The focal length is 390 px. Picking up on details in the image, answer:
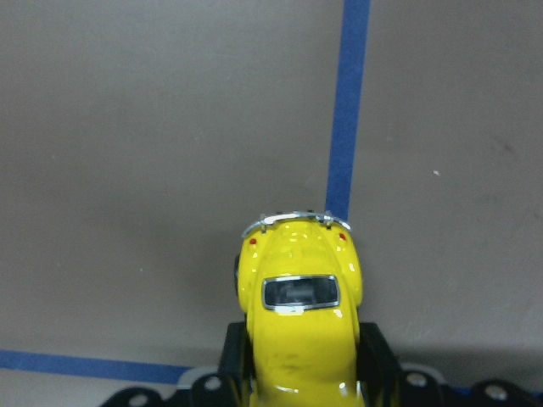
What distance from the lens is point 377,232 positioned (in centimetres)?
16.2

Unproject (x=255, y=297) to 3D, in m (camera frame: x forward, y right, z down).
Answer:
(0.135, -0.006, 0.032)

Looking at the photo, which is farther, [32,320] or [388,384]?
[32,320]

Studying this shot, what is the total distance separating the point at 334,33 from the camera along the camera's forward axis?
0.489 feet

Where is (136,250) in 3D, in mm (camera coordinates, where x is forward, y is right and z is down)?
(167, -58, 20)

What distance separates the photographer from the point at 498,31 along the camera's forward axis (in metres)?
0.147

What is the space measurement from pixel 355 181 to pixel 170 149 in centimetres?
7.5

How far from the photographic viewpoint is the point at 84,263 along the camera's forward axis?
16.8 cm

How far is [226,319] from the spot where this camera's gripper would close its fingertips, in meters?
0.035

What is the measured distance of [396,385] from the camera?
0.110m

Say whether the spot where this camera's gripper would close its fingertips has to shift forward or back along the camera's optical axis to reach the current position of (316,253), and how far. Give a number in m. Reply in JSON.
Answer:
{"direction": "back", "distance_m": 0.020}

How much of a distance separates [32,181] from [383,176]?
143mm

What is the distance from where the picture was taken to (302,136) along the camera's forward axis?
0.156m

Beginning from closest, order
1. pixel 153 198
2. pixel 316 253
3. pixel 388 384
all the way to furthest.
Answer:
pixel 388 384 < pixel 316 253 < pixel 153 198

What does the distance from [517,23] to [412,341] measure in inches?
5.24

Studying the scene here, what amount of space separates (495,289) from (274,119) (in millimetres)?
116

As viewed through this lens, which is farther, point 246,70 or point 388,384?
point 246,70

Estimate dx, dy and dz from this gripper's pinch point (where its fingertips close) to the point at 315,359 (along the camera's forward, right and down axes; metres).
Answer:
(-0.032, 0.002, -0.007)

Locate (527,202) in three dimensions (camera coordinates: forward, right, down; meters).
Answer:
(0.159, 0.102, -0.001)

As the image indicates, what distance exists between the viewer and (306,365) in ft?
0.419

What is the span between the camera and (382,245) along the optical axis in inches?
6.43

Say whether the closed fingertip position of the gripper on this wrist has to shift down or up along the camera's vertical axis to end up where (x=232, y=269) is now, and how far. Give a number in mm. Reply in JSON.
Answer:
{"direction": "up", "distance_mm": 30}

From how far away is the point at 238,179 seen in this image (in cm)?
16.0

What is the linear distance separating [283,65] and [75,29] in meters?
0.082

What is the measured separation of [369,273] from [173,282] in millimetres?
83

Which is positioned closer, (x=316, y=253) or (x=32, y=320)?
(x=316, y=253)

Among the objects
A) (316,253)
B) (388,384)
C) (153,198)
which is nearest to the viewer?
(388,384)
